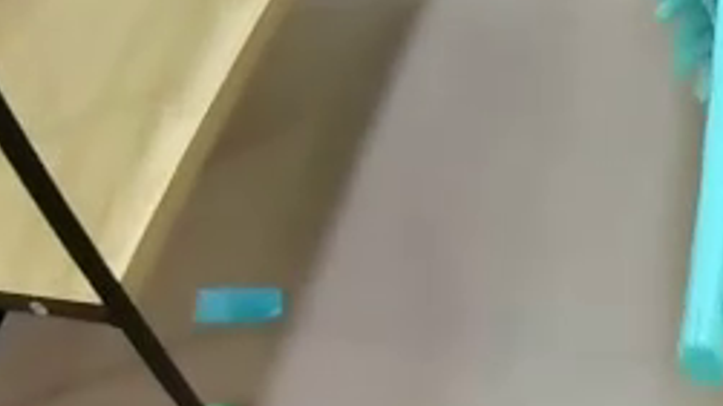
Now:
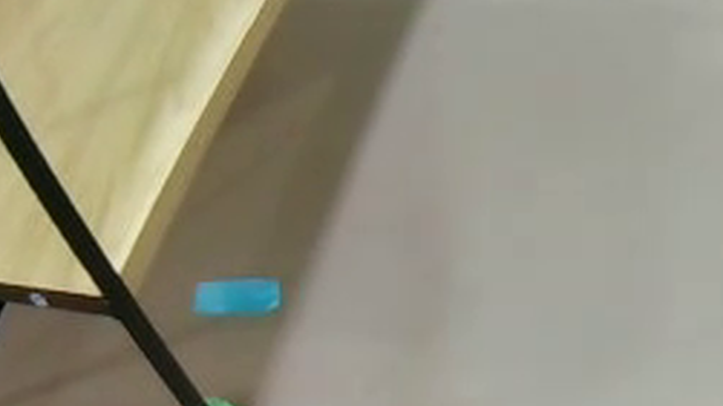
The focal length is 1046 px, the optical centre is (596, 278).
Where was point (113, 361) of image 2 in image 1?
[116, 371]
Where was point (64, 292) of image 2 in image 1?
[64, 300]
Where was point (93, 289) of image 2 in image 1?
[93, 296]
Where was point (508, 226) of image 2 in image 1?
[510, 231]
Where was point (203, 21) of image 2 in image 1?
[202, 27]
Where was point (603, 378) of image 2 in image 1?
[607, 384]
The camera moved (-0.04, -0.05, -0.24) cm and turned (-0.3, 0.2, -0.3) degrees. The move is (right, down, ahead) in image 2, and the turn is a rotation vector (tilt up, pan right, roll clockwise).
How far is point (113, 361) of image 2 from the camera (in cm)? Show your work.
Same point in image 1: (116, 371)
Lens distortion: too large to triangulate
Estimated depth ≈ 53.0 cm
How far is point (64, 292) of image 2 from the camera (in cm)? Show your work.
Same point in image 1: (64, 300)
Lens distortion: too large to triangulate
Estimated depth ≈ 35.5 cm
